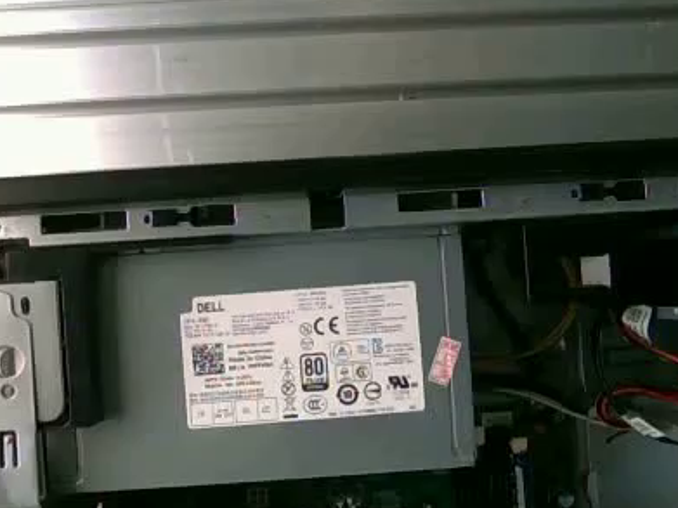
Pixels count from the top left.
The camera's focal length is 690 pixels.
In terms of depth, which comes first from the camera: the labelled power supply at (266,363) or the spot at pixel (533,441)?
I'd say the labelled power supply at (266,363).

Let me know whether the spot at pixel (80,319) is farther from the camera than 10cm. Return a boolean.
true

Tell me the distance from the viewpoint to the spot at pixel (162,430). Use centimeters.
That's 22cm.

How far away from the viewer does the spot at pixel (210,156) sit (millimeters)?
Its depth is about 379mm.

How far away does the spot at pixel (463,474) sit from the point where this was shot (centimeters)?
Approximately 36cm.

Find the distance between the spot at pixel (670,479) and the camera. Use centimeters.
Its depth is about 39cm.

